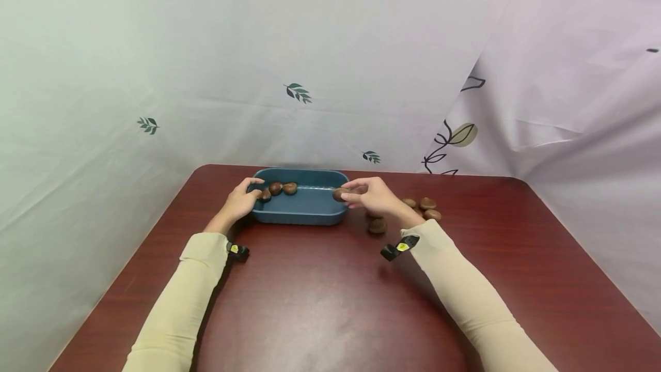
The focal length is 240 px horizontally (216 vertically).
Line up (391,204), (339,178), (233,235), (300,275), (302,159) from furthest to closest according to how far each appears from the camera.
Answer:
(302,159) → (339,178) → (233,235) → (300,275) → (391,204)

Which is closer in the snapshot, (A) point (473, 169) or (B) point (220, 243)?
(B) point (220, 243)

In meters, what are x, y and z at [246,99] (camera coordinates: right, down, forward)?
(-0.205, -0.224, 0.549)

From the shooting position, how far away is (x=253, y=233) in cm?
55.5

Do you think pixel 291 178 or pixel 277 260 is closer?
pixel 277 260

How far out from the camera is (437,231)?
0.399 m

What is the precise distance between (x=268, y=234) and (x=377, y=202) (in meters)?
0.279

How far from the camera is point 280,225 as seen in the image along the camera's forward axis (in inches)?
22.64

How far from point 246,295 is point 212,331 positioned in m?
0.075

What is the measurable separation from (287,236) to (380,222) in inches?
8.74

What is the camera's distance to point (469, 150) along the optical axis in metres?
0.663

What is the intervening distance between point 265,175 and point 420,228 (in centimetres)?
39.6

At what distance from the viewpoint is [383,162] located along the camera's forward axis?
703mm

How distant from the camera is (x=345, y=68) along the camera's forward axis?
0.488 metres

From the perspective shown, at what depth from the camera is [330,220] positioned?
558mm

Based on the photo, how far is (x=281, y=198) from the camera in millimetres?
627

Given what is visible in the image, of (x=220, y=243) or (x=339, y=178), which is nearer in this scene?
(x=220, y=243)

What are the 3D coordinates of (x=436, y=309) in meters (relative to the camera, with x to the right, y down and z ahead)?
(0.191, 0.256, 0.447)

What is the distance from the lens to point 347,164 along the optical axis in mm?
706

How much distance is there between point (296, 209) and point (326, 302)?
0.244m

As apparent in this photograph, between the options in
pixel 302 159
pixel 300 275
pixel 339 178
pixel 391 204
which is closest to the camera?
pixel 391 204

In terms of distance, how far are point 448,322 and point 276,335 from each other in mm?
304

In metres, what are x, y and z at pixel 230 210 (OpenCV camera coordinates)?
(-0.211, 0.053, 0.478)
